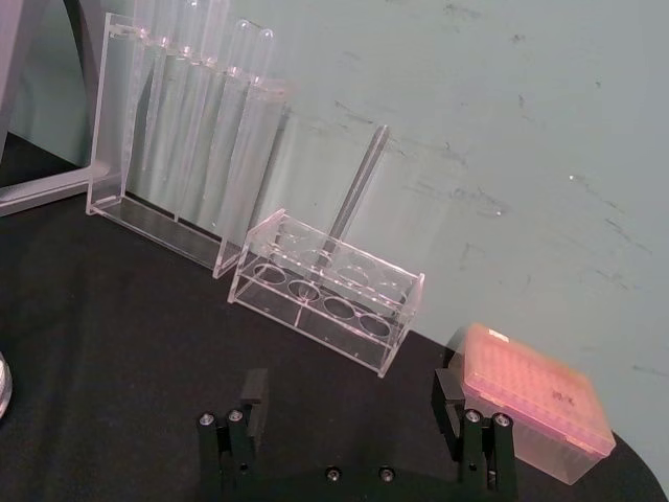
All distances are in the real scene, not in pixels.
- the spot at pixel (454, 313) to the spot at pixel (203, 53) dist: 0.334 metres
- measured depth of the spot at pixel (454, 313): 0.419 metres
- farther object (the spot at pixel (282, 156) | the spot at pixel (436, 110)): the spot at pixel (282, 156)
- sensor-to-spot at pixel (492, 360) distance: 0.348 metres
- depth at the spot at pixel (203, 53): 0.341 metres
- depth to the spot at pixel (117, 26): 0.343 metres
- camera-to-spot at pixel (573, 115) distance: 0.326 metres
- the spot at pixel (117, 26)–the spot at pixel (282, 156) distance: 0.176 metres
